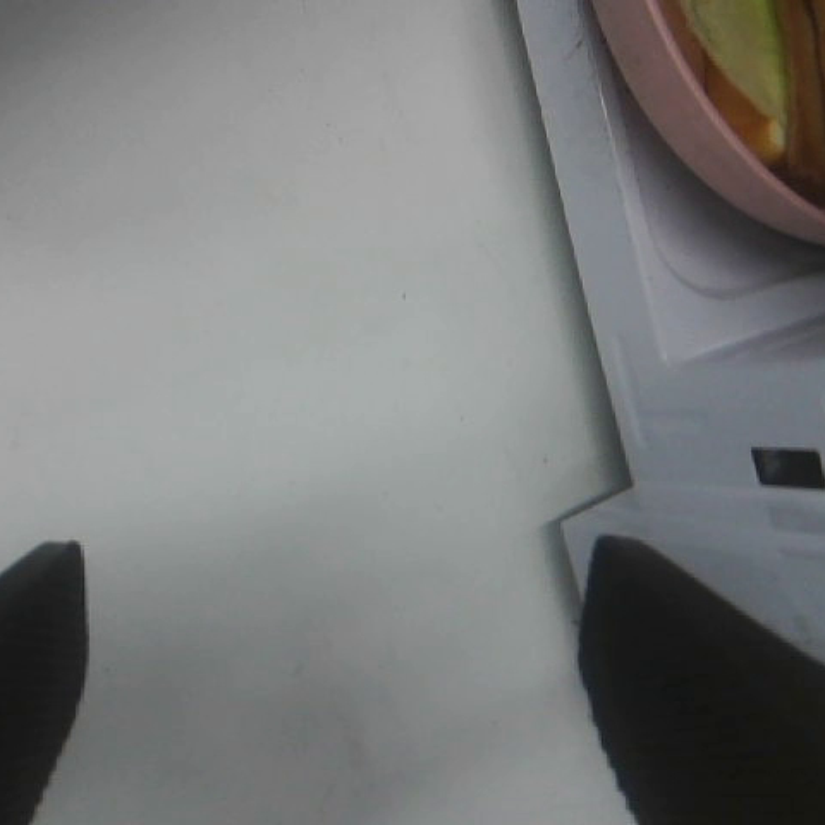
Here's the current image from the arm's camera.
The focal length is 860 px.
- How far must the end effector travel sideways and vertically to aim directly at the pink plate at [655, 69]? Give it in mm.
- Slide 93 mm right and 67 mm up.
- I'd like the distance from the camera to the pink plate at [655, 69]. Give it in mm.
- It's roughly 243 mm from the lens.
